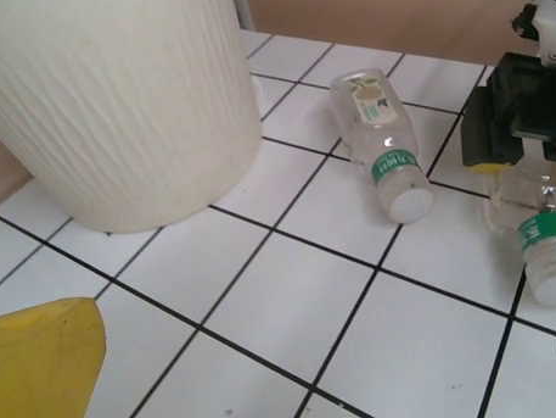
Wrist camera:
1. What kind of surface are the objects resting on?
They are on a white tiled surface with dark lines between the tiles.
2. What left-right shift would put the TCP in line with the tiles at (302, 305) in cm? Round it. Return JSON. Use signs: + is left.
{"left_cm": 2}
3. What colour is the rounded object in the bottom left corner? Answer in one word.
Yellow
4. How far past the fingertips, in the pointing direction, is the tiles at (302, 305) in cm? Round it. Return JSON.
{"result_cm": 20}
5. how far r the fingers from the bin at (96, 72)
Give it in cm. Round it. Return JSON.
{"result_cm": 29}
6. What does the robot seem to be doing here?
It seems to be picking up empty plastic bottles, perhaps to put them in the bin.
